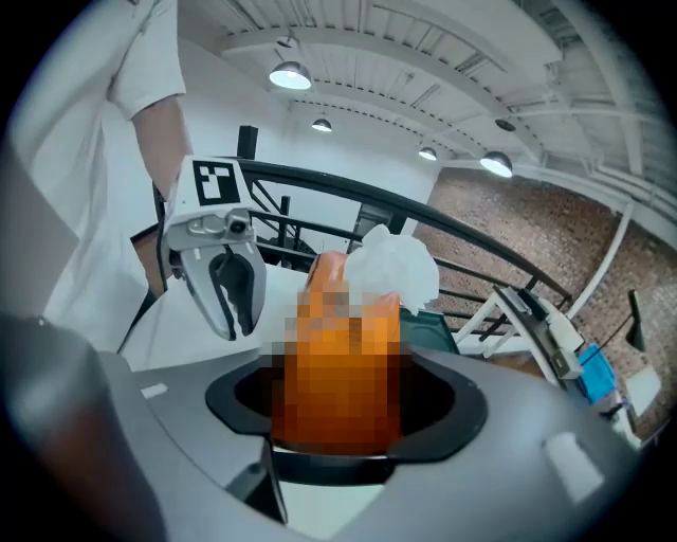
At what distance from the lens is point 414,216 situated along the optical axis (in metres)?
0.688

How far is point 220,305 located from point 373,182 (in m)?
5.326

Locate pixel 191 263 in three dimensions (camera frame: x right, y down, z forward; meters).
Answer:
(-0.145, -0.005, 0.124)

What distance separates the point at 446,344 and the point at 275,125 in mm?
5792

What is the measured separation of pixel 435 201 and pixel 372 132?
2.805 m

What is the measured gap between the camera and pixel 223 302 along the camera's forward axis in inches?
5.41

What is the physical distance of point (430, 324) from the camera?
0.263 meters

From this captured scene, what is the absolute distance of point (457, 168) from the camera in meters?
3.629

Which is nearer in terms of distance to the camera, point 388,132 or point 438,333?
point 438,333

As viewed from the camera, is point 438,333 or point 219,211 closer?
point 219,211

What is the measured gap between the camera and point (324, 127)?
314.6 centimetres

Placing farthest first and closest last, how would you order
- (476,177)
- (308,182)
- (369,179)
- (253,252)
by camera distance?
(369,179)
(476,177)
(308,182)
(253,252)

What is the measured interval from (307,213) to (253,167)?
4.622 meters

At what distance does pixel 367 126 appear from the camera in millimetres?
3619

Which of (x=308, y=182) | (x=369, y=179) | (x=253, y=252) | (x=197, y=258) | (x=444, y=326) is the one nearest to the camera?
(x=197, y=258)

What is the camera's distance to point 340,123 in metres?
3.601

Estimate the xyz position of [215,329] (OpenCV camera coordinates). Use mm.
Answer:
(-122, 60, 129)

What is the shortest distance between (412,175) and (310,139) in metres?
3.261

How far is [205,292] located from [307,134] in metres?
5.413

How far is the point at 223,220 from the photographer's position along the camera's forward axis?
149 millimetres

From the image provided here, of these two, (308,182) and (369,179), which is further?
(369,179)

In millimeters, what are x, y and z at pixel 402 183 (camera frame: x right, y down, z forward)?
(1988, -2690, 4530)

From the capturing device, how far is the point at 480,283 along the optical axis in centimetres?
273.5
